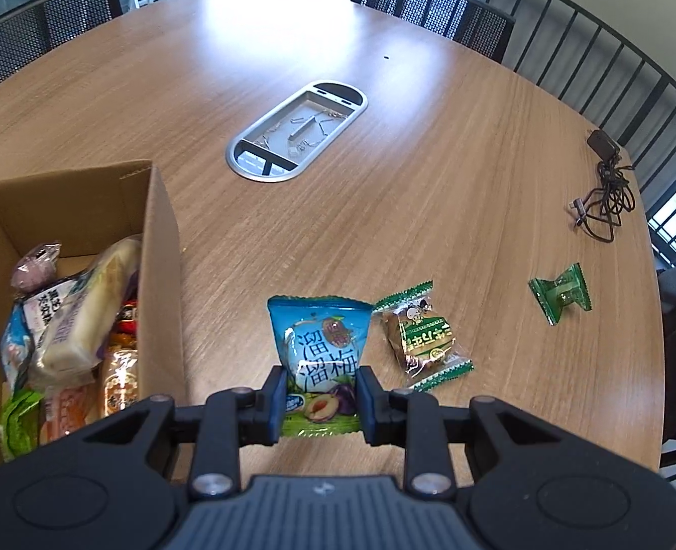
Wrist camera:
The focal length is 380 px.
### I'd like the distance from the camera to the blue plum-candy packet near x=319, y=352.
Approx. 150 millimetres

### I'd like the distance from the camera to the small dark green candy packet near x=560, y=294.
Approx. 337 millimetres

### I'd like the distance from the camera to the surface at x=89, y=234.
Approx. 250 millimetres

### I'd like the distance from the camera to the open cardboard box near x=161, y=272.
Approx. 205 millimetres

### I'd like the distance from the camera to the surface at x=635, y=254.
Approx. 460 millimetres

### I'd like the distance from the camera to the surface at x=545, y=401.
Approx. 294 millimetres

